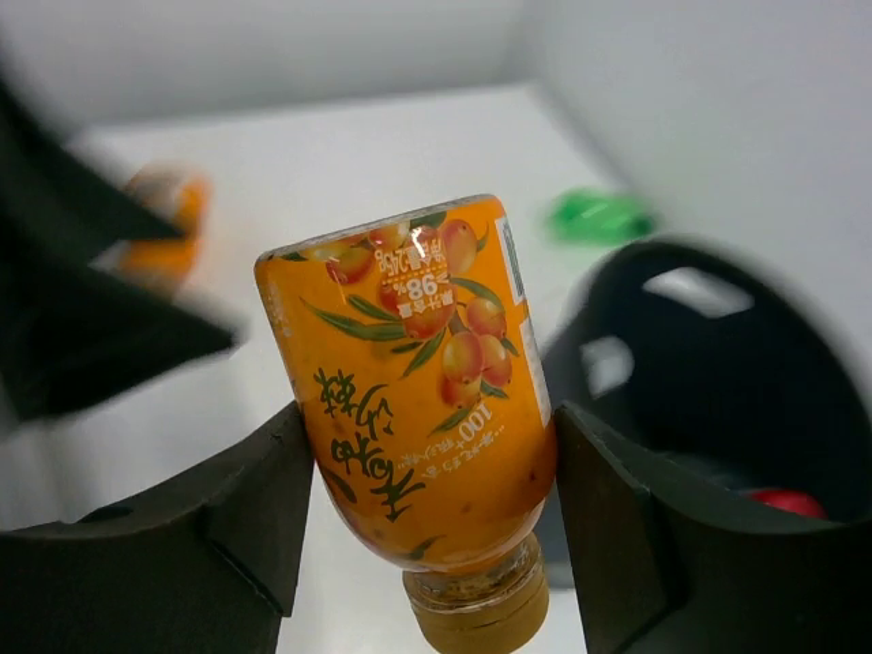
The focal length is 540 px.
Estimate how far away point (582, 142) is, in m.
0.817
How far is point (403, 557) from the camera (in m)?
0.123
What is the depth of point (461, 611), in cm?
13.0
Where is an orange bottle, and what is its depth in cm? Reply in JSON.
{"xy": [401, 314], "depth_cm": 10.6}
